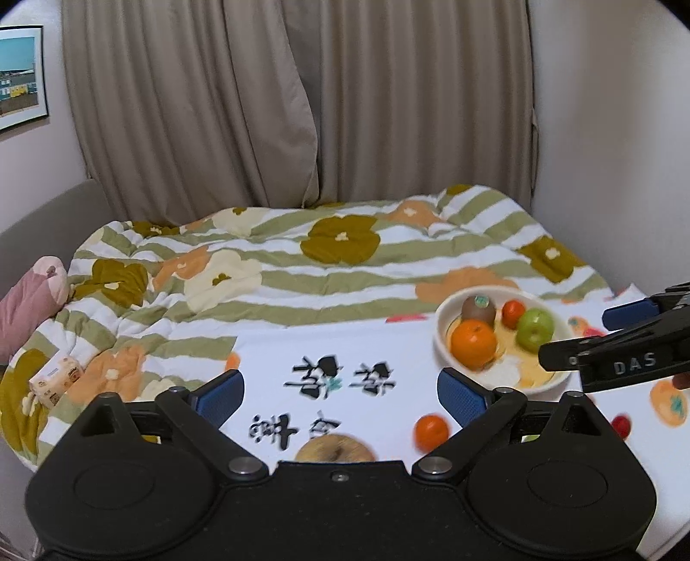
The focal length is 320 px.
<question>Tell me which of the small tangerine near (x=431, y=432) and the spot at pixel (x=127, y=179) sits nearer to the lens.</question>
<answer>the small tangerine near (x=431, y=432)</answer>
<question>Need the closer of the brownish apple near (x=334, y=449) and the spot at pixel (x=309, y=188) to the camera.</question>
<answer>the brownish apple near (x=334, y=449)</answer>
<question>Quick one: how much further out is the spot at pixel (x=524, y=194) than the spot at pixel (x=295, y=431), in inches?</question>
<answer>38.4 in</answer>
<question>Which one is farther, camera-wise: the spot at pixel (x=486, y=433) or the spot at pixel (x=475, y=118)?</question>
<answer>the spot at pixel (x=475, y=118)</answer>
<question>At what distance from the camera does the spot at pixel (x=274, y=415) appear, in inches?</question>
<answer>13.2 in</answer>
